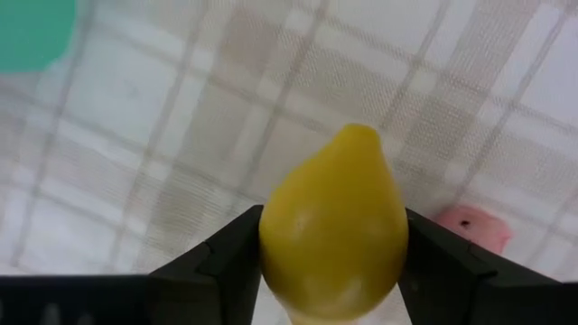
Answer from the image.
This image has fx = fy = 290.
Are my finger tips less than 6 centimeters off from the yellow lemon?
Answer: yes
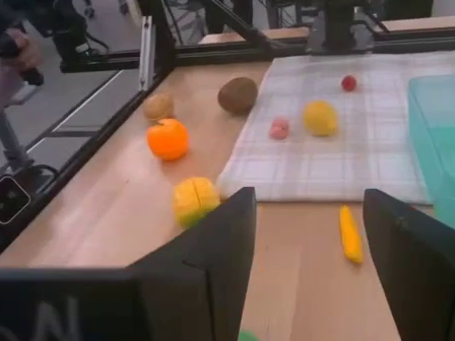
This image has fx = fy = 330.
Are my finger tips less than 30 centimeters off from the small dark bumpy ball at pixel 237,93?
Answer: no
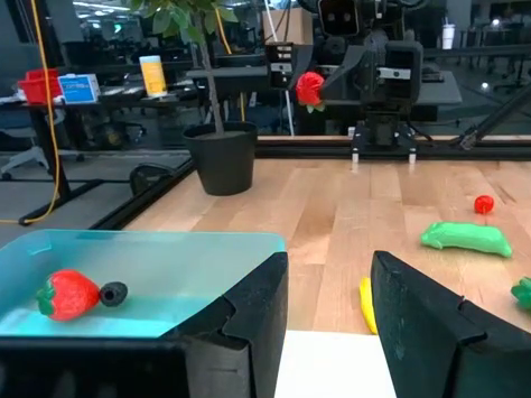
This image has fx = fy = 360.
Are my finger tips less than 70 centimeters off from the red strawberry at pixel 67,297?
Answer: yes
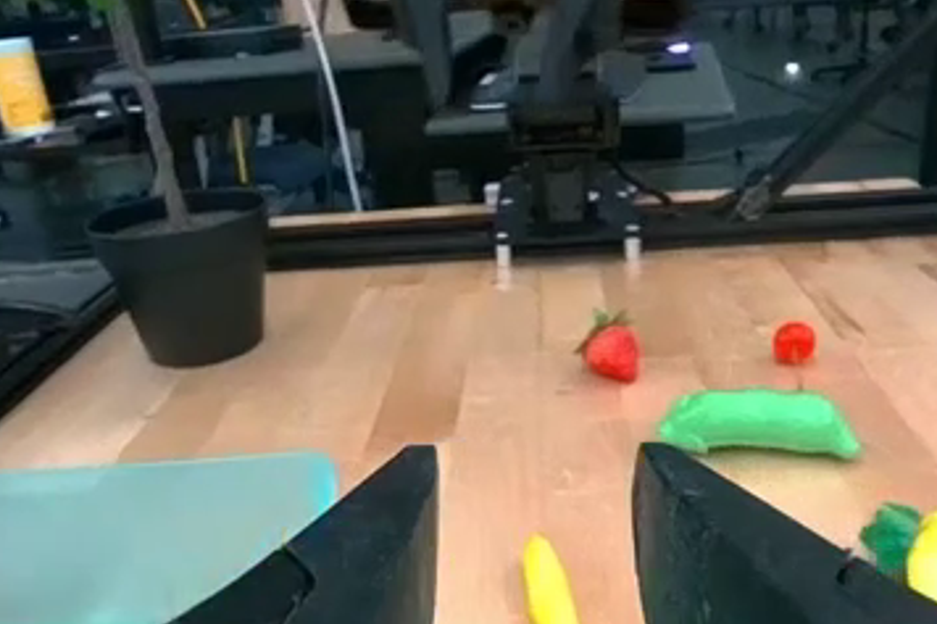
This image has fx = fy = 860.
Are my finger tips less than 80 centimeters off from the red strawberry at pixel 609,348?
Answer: yes
